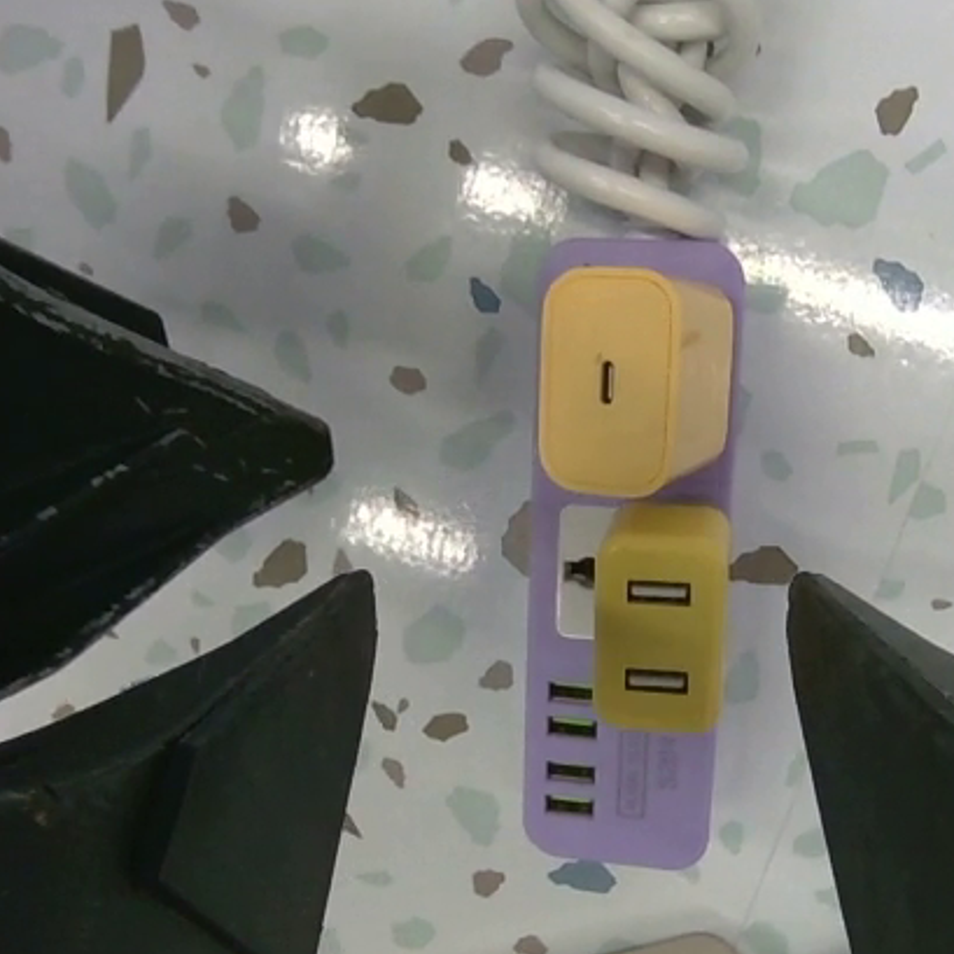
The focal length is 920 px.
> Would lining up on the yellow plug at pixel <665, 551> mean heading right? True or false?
true
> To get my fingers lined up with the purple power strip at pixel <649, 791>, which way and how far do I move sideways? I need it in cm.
1.7 cm to the right
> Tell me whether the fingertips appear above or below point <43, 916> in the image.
above
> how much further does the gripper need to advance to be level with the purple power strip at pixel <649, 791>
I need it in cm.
0.8 cm
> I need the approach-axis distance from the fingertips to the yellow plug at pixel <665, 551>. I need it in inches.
0.9 in
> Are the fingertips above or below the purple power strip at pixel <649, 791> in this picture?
above
